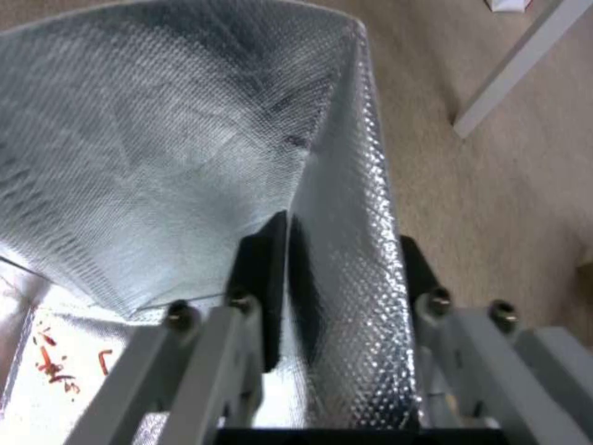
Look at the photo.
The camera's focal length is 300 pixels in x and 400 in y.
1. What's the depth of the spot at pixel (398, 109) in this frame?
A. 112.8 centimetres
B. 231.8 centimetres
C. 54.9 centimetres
C
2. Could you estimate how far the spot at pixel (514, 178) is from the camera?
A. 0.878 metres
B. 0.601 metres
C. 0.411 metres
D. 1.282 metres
B
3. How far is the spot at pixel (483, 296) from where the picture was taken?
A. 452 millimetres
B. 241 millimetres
A
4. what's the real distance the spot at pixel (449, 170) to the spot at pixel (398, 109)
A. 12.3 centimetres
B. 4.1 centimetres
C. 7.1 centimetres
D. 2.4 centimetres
A
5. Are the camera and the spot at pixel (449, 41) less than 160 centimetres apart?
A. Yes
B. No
A
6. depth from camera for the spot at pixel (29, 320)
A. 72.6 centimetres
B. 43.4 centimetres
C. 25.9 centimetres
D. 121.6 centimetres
C
